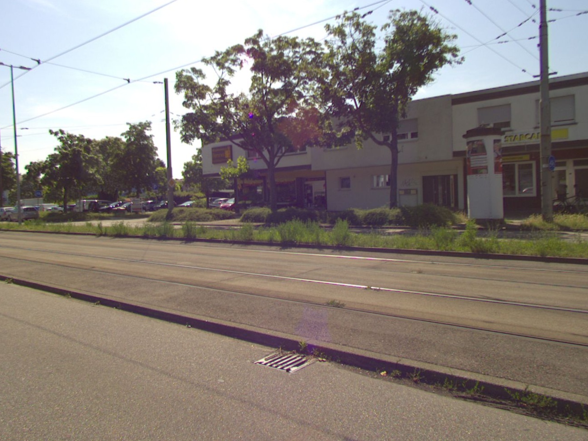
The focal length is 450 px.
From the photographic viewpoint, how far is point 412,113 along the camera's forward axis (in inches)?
1131

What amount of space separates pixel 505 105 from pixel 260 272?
72.1 ft

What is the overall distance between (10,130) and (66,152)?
907 inches

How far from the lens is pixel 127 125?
46.2 meters

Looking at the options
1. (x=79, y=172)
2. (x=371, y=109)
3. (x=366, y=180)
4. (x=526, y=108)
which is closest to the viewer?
(x=371, y=109)

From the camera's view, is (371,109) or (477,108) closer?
(371,109)

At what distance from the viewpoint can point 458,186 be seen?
1158 inches

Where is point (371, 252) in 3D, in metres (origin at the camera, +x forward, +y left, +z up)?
(11.62, -1.93, -0.78)

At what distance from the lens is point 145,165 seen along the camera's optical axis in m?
45.1

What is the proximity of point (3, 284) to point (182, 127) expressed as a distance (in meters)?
17.2

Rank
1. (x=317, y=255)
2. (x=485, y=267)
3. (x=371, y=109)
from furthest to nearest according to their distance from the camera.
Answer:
(x=371, y=109) > (x=317, y=255) > (x=485, y=267)

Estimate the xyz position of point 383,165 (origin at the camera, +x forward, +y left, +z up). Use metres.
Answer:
(30.16, -5.79, 3.52)

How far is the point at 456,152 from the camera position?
27400mm

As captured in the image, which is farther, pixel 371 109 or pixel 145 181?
pixel 145 181

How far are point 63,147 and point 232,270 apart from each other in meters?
43.6

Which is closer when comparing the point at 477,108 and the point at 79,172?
the point at 477,108

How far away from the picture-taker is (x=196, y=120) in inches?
1022

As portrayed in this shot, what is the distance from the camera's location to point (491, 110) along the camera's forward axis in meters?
26.3

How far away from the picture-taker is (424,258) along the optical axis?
10546mm

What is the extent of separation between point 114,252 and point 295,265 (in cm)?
677

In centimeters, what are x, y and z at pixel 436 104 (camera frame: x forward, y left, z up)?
(2783, -855, 682)

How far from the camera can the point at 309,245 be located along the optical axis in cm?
1282

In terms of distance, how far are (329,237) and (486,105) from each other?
17.8 meters
